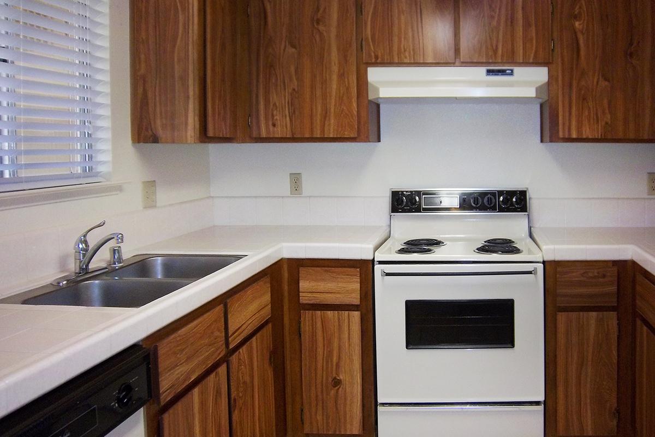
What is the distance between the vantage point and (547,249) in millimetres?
2699

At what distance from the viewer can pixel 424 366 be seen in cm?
277

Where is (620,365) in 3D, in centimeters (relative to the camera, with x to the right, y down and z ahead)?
(116, 58, 269)

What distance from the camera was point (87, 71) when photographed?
237cm

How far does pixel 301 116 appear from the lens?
304cm

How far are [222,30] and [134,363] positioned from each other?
1659mm

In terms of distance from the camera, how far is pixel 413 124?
335 cm

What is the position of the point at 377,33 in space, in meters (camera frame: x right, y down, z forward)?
(0.22, -0.81, 2.98)

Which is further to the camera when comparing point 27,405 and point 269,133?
point 269,133

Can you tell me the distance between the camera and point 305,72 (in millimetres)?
3027

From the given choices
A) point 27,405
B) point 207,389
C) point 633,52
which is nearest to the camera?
point 27,405

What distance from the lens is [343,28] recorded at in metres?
2.99

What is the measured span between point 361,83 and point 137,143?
1.00 m

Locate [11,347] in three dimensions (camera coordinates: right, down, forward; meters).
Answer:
(-0.63, 0.26, 1.36)

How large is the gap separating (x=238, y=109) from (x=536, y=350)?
1.60 meters

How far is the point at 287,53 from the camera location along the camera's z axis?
9.95ft

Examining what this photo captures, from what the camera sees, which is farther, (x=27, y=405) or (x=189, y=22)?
(x=189, y=22)

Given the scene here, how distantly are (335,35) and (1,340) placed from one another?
2.03 metres

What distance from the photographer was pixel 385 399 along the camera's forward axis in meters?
2.80

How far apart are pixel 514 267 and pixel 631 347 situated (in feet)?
1.80

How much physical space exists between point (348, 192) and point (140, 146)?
1.11m

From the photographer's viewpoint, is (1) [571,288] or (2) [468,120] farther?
(2) [468,120]

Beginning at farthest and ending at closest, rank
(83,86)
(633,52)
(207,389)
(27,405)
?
(633,52)
(83,86)
(207,389)
(27,405)
